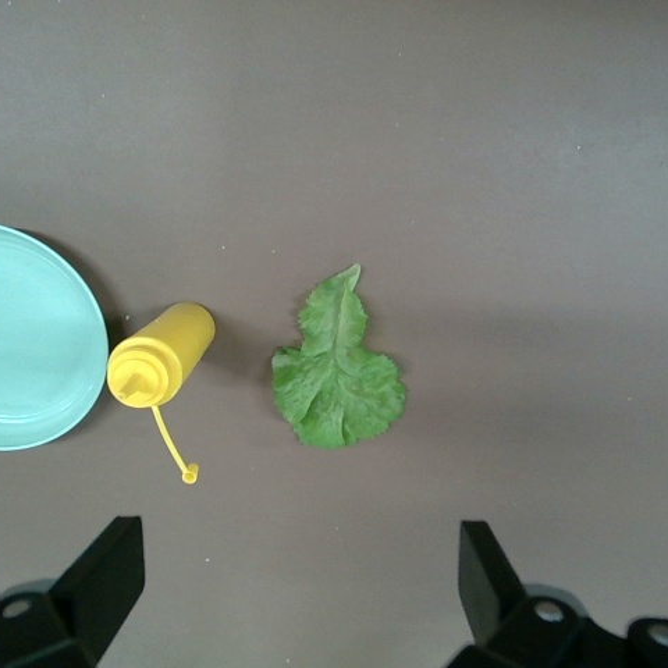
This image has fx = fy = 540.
> In the horizontal range covered by the yellow squeeze bottle located at (153, 361) and the leaf, is the yellow squeeze bottle located at (153, 361) at the left or right end?
left
> Which way could the leaf slide in the image and risk hitting the yellow squeeze bottle located at (153, 361), left or right?
left
